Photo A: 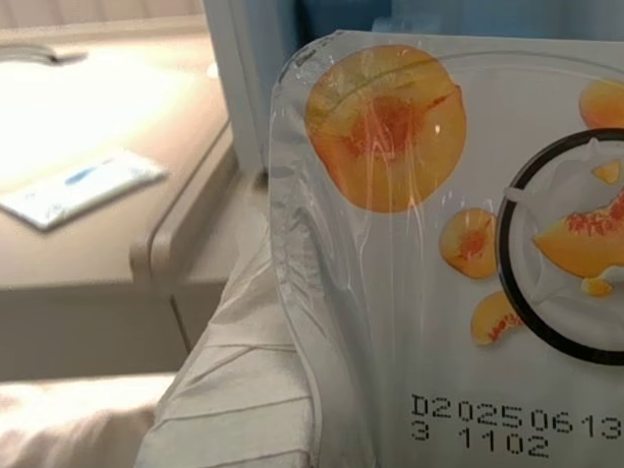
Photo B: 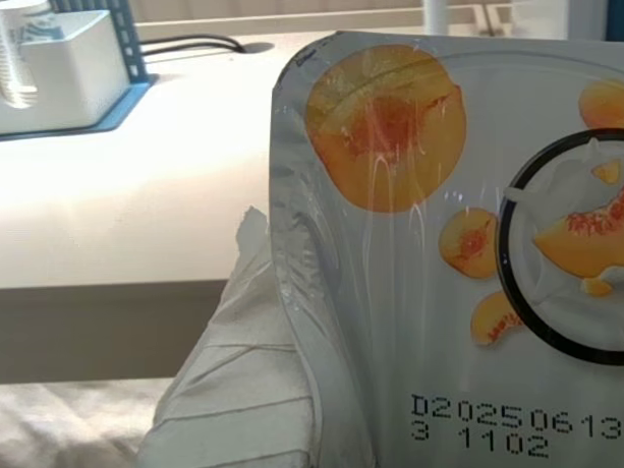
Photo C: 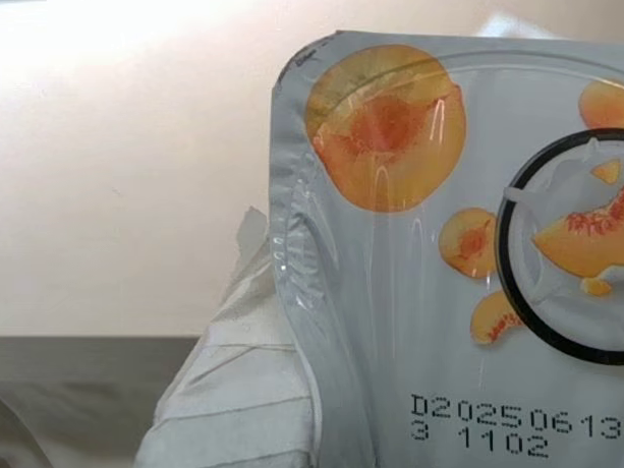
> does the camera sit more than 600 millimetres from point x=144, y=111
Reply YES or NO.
NO.
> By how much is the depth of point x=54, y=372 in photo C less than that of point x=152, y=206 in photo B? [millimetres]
209
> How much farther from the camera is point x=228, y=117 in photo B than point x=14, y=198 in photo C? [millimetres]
333
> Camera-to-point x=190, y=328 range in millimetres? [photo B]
534
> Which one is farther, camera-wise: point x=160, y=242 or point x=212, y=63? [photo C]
point x=212, y=63
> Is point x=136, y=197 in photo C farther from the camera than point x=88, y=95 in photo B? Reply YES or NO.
NO.
